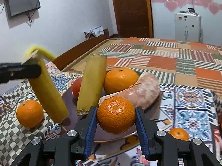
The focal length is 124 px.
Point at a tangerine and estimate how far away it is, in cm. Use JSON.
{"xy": [116, 115], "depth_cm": 10.2}
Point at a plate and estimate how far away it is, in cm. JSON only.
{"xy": [71, 97], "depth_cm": 25.3}
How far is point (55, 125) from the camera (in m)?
0.207
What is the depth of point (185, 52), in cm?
83.9
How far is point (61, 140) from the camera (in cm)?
6.8
